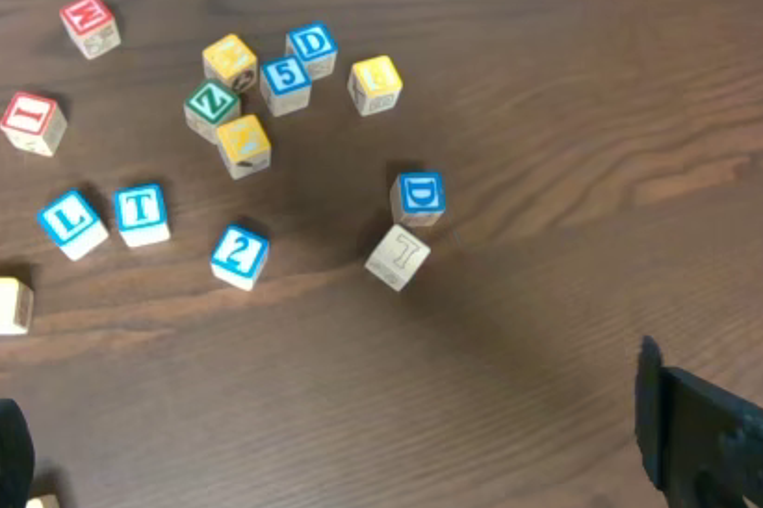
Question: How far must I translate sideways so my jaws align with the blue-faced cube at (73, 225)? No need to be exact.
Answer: The left/right gap between the gripper fingers and the blue-faced cube at (73, 225) measures 16 cm to the left.

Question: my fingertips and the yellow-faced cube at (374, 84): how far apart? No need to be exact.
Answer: From the fingertips, the distance to the yellow-faced cube at (374, 84) comes to 39 cm.

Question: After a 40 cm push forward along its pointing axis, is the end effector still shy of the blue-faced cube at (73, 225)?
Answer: no

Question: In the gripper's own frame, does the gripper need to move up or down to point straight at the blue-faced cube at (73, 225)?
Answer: In gripper coordinates, the vertical direction toward the blue-faced cube at (73, 225) is down.

